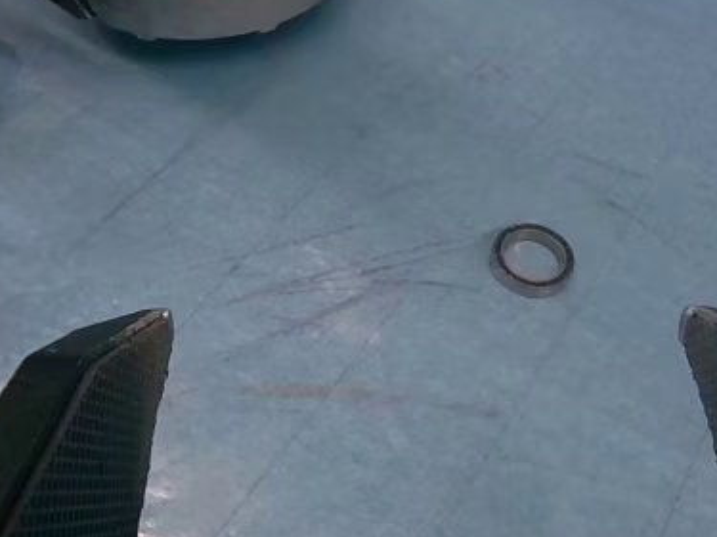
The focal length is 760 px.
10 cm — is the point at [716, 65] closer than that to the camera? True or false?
false

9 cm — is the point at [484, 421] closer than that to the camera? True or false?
false

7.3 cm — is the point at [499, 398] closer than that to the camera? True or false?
false

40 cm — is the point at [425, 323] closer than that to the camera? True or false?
true

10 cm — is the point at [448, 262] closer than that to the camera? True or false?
false

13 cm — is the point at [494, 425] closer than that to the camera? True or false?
false

